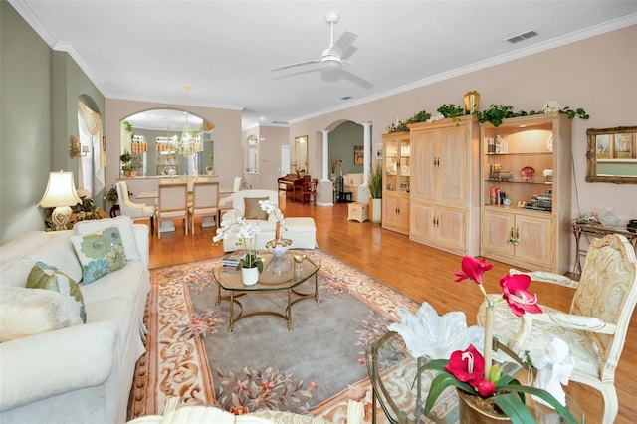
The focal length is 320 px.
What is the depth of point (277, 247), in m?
3.18
